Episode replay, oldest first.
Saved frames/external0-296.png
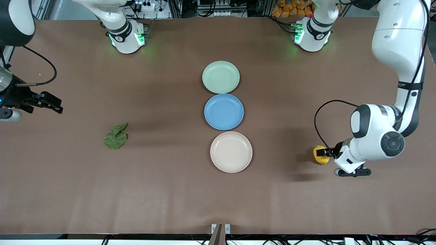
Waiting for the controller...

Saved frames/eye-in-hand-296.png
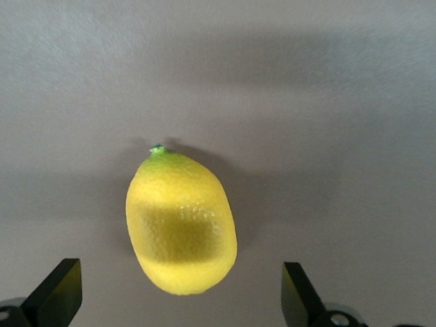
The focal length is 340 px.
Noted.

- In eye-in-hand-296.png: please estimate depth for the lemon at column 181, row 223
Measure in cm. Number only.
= 18.5
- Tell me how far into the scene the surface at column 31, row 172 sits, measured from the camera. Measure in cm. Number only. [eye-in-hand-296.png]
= 21.5
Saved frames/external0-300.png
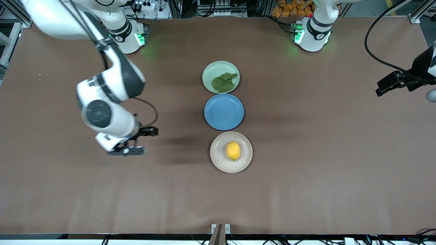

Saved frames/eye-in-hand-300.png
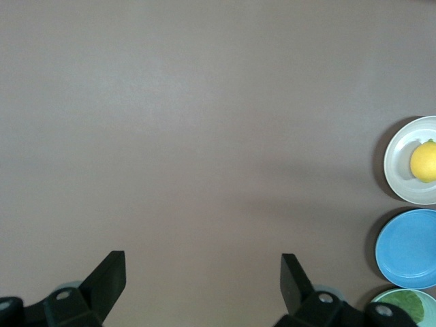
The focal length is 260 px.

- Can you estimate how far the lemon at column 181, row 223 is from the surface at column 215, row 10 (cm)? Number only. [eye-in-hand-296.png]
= 12.3
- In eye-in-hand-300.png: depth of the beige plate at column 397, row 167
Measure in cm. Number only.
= 58.5
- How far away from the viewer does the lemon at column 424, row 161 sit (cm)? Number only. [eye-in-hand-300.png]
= 54.5
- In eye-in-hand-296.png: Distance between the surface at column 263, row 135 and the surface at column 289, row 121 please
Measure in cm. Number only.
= 1.8
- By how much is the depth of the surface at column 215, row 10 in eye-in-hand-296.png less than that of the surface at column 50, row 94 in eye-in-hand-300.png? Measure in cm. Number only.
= 39.6
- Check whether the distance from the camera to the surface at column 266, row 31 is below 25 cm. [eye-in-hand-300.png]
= no
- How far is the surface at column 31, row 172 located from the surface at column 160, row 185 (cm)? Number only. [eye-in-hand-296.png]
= 9.2
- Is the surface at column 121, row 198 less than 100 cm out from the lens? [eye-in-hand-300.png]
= yes
